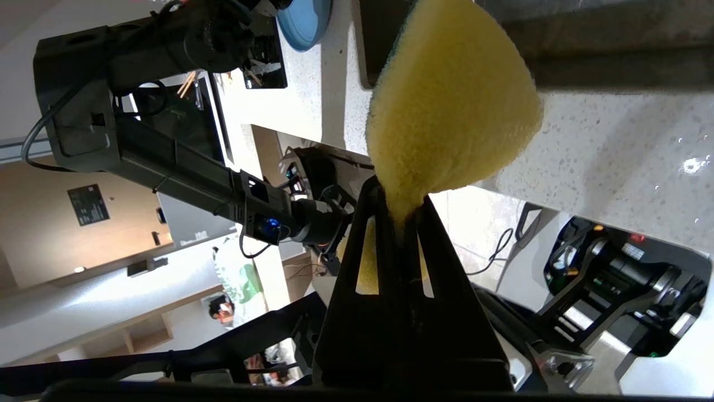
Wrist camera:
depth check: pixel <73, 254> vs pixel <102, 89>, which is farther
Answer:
pixel <73, 254>
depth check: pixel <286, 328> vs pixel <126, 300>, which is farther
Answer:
pixel <126, 300>
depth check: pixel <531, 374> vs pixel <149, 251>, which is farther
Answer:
pixel <149, 251>
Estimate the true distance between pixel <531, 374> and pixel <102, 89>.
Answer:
about 59 centimetres
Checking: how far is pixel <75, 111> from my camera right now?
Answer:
about 38 centimetres
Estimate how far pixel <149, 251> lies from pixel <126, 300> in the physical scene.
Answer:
about 44 centimetres
